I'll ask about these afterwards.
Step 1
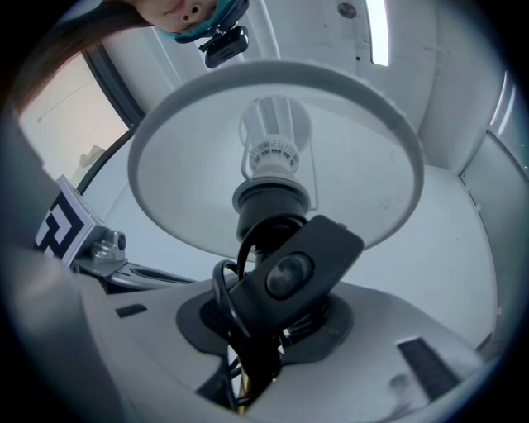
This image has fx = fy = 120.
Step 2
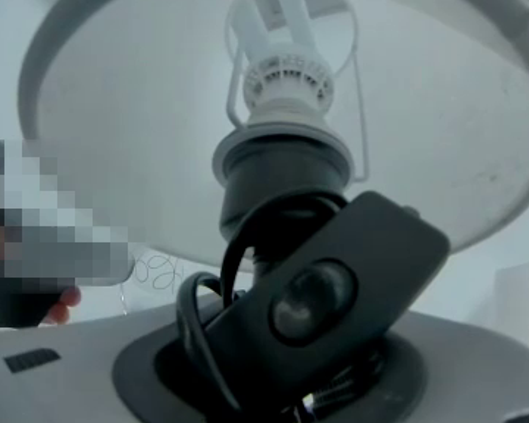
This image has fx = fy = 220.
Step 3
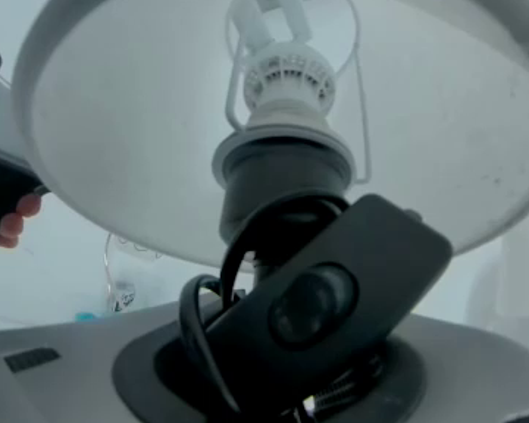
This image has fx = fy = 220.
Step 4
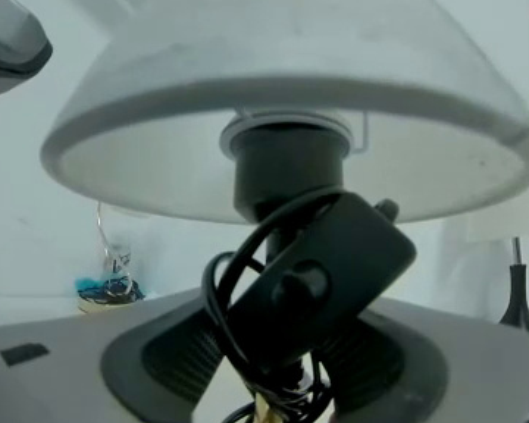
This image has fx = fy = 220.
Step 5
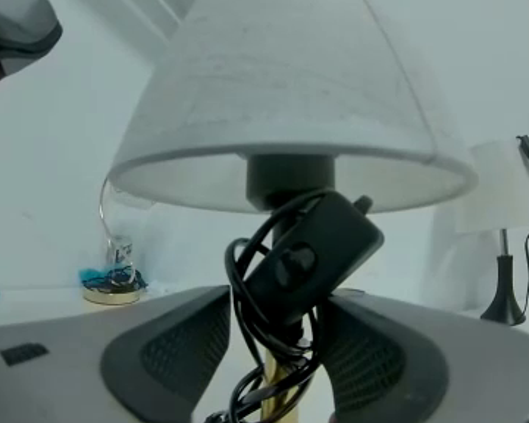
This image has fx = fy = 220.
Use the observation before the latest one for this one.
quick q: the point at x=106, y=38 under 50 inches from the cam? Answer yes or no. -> Yes
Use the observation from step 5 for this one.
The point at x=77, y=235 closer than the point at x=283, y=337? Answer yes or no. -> No
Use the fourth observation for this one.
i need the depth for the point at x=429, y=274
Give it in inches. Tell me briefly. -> That's 16.8 inches.
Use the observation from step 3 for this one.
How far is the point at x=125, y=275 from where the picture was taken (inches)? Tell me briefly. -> Estimated at 25.6 inches.
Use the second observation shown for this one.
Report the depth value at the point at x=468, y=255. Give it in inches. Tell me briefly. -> 16.8 inches.
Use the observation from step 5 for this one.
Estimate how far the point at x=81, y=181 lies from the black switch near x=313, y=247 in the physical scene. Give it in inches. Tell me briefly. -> My estimate is 28.5 inches.
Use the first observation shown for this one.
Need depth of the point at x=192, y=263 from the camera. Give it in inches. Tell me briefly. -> It's about 24.7 inches away.
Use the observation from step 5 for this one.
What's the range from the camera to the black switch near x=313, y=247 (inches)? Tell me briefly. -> Looks like 3.8 inches.
